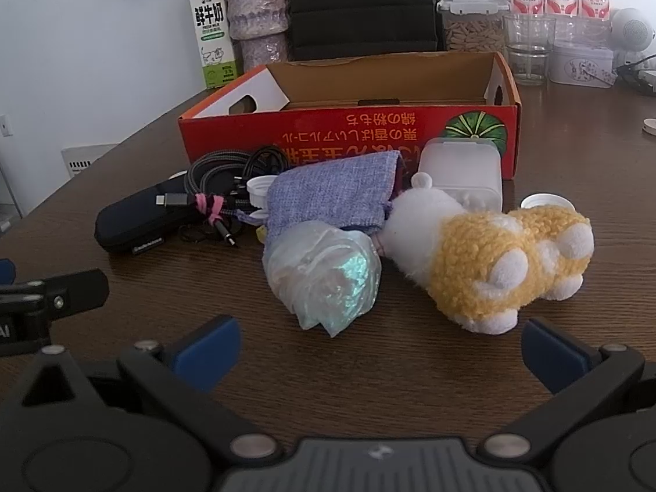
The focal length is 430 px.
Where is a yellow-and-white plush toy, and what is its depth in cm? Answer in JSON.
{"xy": [492, 257], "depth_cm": 20.4}
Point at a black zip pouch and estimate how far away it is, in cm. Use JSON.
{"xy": [140, 222], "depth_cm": 32.8}
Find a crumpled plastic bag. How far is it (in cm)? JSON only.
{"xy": [323, 272], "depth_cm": 21.7}
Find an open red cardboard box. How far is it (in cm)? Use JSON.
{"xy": [347, 132], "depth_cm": 38.2}
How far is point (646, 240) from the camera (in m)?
0.287
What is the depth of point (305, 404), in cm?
20.4
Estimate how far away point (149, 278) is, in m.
0.301
